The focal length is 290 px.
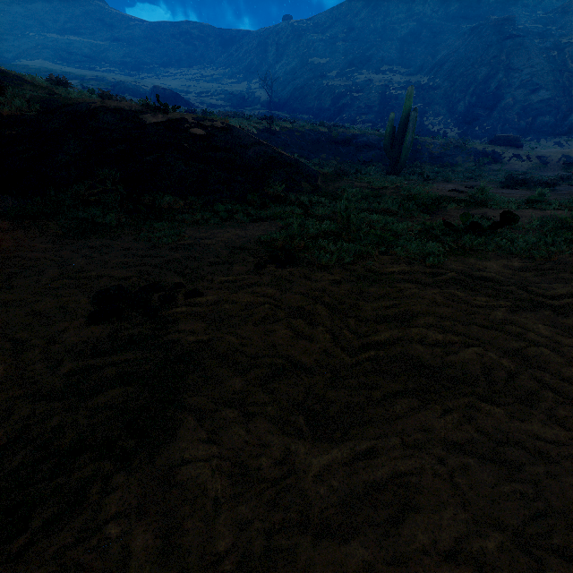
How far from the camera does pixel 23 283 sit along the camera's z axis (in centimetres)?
265

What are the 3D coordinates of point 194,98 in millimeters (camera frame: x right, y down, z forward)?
(-17657, -36090, 55125)

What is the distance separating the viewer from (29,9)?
3029 inches

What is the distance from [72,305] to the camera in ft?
7.40

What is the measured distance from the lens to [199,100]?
5453 centimetres

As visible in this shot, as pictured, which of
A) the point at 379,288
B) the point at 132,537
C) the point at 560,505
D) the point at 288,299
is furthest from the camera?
the point at 379,288

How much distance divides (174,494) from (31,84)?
528 inches

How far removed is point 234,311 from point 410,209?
6030mm

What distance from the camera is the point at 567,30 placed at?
40750 mm

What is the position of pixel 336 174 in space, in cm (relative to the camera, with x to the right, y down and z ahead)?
(206, -466, 1188)

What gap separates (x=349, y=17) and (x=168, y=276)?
309 ft

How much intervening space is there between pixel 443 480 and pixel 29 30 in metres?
115

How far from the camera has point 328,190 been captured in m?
9.73

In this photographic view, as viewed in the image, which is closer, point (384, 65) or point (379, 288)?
point (379, 288)

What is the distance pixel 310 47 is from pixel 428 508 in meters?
81.4

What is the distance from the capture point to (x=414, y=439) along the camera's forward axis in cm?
117

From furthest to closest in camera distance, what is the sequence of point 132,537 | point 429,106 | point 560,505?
point 429,106, point 560,505, point 132,537

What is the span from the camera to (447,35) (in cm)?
5356

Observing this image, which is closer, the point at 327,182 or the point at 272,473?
the point at 272,473

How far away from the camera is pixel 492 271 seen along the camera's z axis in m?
3.04

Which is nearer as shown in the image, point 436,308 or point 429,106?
point 436,308

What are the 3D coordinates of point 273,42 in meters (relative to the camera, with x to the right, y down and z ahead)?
(-3.29, -61.74, 72.50)

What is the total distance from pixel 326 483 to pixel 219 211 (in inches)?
216
